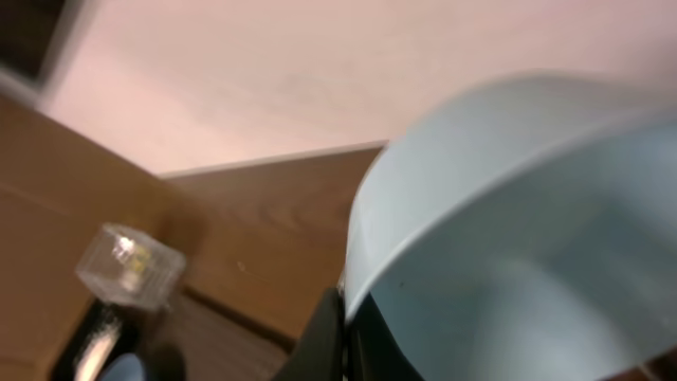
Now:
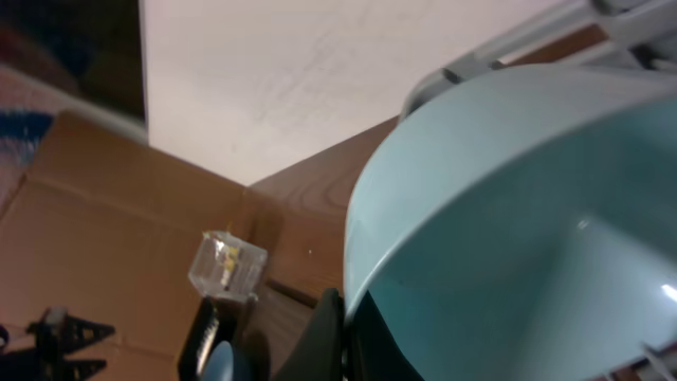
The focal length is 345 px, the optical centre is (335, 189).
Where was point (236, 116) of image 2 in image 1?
[173, 111]
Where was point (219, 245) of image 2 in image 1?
[124, 242]
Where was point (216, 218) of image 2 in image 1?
[115, 210]
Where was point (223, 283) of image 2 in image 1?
[126, 285]
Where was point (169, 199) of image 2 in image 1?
[59, 179]
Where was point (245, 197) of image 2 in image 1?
[158, 191]
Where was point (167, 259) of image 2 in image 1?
[45, 249]
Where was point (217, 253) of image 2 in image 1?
[120, 251]
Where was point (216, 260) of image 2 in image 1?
[117, 259]
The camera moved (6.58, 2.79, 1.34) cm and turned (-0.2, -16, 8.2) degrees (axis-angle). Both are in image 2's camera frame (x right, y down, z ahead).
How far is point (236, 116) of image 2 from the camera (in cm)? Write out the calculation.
In image 1: (173, 111)
Lens distortion: small
Corrected for the turn = (173, 111) rotated by (0.2, 16, -8.2) degrees = (271, 132)
Shift in x = 271 - 236 = 35 px
Pixels from centre = 271 - 335 = -64 px
Depth = (focal length * move right - pixels from centre * move ahead) / shift = (345 * 6.58 - (-64) * 1.34) / 35 = (2270.1 - (-85.76)) / 35 = 2355.86 / 35 = 67.3 cm
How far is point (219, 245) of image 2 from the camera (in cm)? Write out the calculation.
In image 1: (124, 242)
Lens distortion: small
Corrected for the turn = (124, 242) rotated by (0.2, 16, -8.2) degrees = (248, 255)
Shift in x = 248 - 219 = 29 px
Pixels from centre = 248 - 335 = -87 px
Depth = (focal length * move right - pixels from centre * move ahead) / shift = (345 * 6.58 - (-87) * 1.34) / 29 = (2270.1 - (-116.58)) / 29 = 2386.68 / 29 = 82.3 cm
